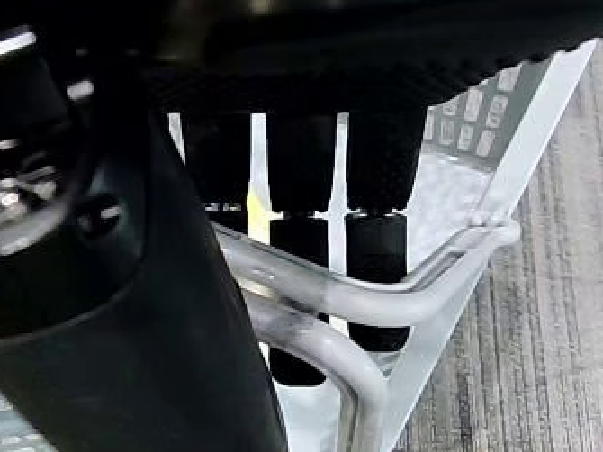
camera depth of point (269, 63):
5.6 cm.
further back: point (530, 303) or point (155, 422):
Point (530, 303).
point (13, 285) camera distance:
4.9 cm.
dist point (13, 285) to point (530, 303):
61.8 cm.
